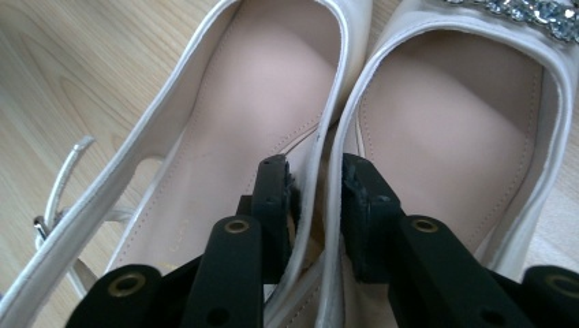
> Is pixel <529, 145> at less than 6.8 cm from the camera?
No
> Is the separation between pixel <272, 19> and the camera under 6.9 cm?
No
> Tell me which of pixel <219, 190> and the crystal buckle at pixel <540, 15> is more distant from the lens.
Pixel <219, 190>
> Could you estimate how far pixel <179, 25> is from the camera? [cm] No need to be exact.
17 cm
